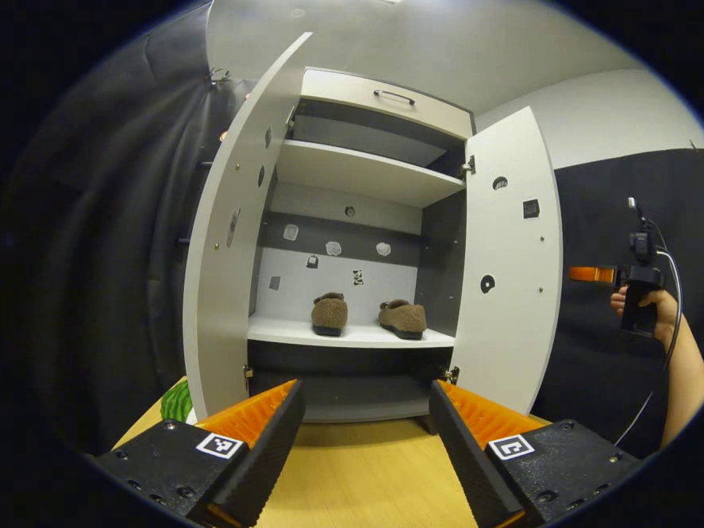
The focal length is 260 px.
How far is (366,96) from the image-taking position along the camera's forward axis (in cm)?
52.2

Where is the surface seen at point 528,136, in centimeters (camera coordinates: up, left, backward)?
(27.4, -32.0, -32.7)

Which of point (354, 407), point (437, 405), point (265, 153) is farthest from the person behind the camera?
point (354, 407)

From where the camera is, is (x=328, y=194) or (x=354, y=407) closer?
(x=354, y=407)

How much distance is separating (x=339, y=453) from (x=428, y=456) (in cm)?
21.1

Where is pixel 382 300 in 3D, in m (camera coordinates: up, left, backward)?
(-0.129, -0.093, -0.775)

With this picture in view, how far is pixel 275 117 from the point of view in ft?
1.055

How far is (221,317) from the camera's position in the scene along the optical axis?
25.7 centimetres

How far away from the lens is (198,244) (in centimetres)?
18.7

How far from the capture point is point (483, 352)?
1.343 feet

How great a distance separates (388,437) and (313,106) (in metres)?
0.979

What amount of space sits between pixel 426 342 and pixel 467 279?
0.178 m

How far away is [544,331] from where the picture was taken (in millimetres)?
284

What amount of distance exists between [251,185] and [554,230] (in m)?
0.446

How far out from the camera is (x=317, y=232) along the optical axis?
72.4 cm

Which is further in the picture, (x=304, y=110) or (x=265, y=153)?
(x=304, y=110)

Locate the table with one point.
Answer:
(357, 480)

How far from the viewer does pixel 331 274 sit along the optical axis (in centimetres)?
73.6
